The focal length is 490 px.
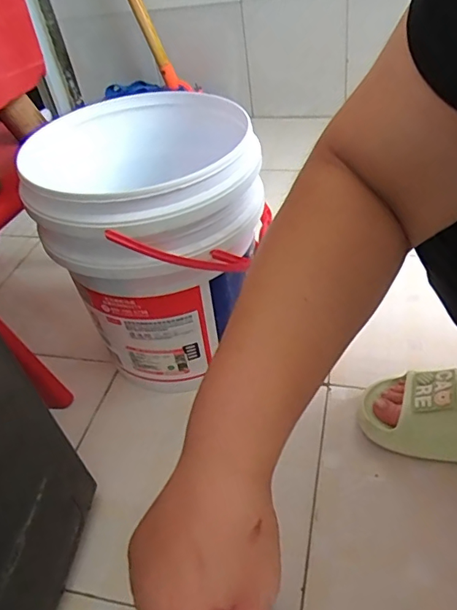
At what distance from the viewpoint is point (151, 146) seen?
653 millimetres

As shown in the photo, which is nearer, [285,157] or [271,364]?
[271,364]

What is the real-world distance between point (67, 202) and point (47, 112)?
3.832ft

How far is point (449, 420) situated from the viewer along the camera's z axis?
52.3 cm

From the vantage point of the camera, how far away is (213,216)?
1.634 ft

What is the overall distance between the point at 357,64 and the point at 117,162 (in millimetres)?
842

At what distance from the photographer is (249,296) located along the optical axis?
0.941ft

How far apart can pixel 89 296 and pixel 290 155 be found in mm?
821

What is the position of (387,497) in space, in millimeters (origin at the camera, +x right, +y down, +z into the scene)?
(175, 211, 527)

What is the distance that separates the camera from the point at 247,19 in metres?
1.141

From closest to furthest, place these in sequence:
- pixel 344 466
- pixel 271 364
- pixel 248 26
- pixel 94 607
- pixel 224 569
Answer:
pixel 224 569 → pixel 271 364 → pixel 94 607 → pixel 344 466 → pixel 248 26

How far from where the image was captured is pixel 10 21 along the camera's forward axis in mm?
567

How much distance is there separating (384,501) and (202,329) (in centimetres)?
28.2

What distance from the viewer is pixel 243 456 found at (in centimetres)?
23.8

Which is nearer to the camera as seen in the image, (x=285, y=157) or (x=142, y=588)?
(x=142, y=588)

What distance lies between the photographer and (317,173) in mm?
313

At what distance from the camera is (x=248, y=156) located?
507 millimetres

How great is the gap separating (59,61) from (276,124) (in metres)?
0.637

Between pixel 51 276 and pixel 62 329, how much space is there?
0.503ft

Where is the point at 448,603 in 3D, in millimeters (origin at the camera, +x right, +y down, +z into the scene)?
(205, 278, 445)

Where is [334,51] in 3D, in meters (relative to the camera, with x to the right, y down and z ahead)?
(0.251, -0.601, 1.177)

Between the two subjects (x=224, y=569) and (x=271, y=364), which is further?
(x=271, y=364)

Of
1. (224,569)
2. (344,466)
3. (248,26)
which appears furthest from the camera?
(248,26)
